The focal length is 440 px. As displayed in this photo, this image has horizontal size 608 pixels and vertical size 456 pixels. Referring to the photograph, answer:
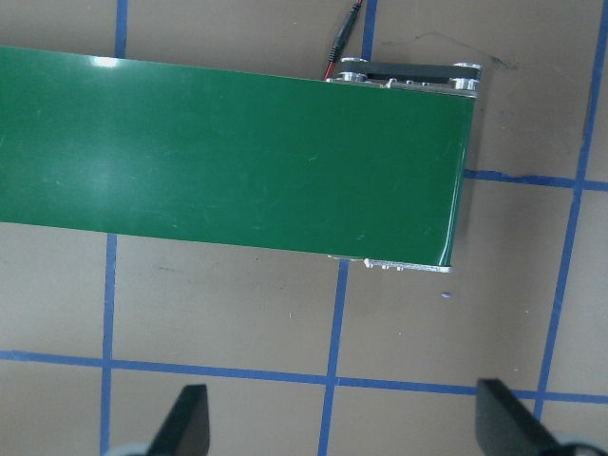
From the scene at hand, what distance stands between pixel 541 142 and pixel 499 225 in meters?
0.094

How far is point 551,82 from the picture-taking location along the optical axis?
0.440 metres

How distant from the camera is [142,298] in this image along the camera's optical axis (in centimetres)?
46.2

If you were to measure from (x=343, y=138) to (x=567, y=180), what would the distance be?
0.252 metres

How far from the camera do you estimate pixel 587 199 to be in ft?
1.502

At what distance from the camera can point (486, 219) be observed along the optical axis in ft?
1.504

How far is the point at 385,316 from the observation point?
1.546ft

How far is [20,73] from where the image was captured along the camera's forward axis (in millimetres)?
364

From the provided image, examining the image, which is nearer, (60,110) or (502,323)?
(60,110)

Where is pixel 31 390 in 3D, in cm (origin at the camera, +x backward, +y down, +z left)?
(-47.5, 17.8, 30.0)

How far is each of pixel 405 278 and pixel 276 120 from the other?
215 millimetres

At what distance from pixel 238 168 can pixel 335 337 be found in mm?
214

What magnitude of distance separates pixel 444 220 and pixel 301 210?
12.7cm

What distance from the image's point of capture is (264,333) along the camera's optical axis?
1.545ft

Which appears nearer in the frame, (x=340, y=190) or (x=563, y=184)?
(x=340, y=190)

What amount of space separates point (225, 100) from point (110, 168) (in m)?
0.115

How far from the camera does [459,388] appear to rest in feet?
1.593

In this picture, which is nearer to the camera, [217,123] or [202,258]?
[217,123]

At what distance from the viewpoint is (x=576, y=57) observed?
43.7 centimetres

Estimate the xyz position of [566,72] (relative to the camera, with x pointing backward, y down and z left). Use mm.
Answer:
(-439, -155, -259)

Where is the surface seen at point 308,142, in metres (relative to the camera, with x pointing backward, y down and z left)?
(-0.378, -0.073, 0.000)
